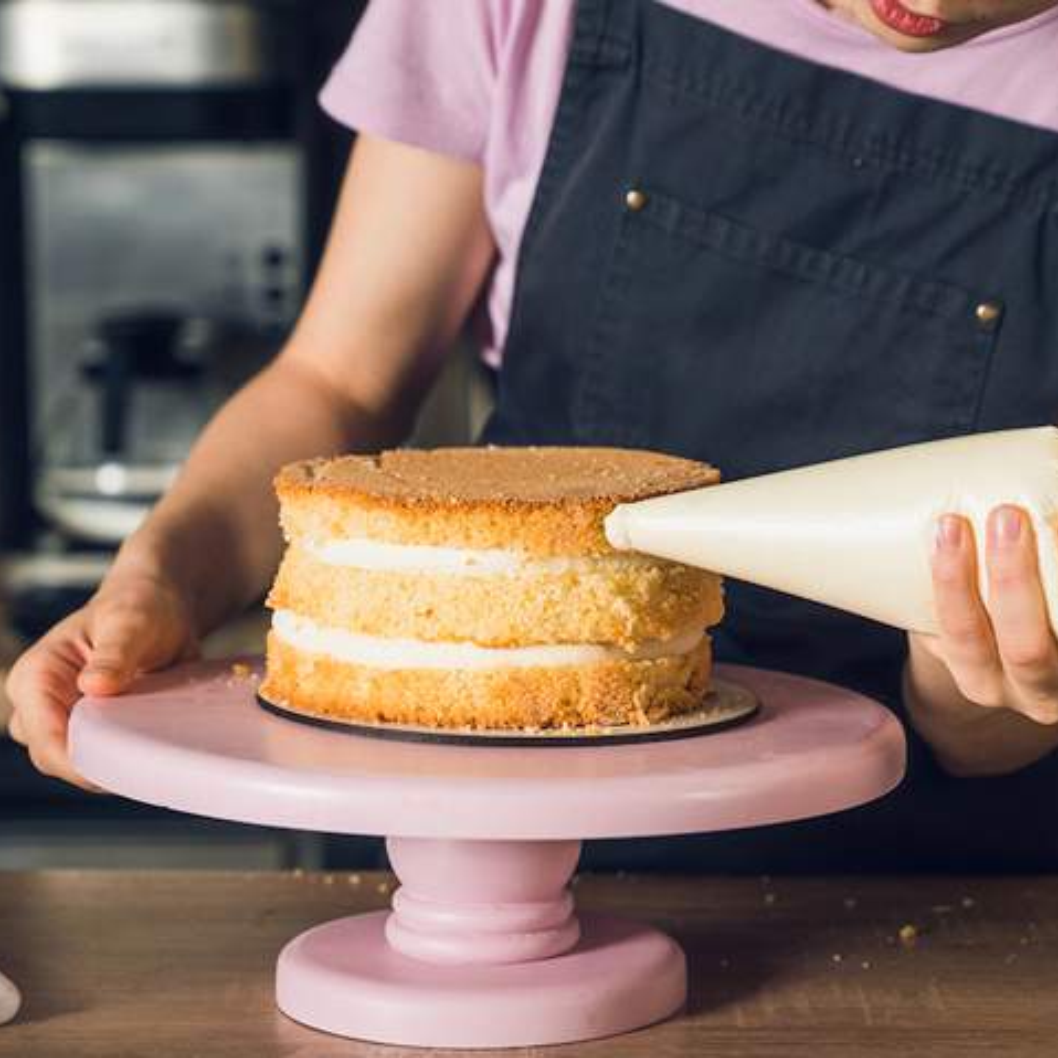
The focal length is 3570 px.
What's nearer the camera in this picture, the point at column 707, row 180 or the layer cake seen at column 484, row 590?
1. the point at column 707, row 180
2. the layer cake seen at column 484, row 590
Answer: 2. the layer cake seen at column 484, row 590
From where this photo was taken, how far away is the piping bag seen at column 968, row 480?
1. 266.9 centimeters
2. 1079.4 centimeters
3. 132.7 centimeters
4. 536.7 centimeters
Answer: 3. 132.7 centimeters
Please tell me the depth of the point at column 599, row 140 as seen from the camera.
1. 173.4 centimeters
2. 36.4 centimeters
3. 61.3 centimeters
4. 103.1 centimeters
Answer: 1. 173.4 centimeters
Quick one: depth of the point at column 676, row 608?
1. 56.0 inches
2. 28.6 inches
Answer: 1. 56.0 inches
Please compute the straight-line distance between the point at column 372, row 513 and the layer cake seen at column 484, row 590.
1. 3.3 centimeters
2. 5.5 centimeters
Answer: 2. 5.5 centimeters
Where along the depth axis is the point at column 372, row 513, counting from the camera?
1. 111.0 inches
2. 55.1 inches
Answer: 2. 55.1 inches
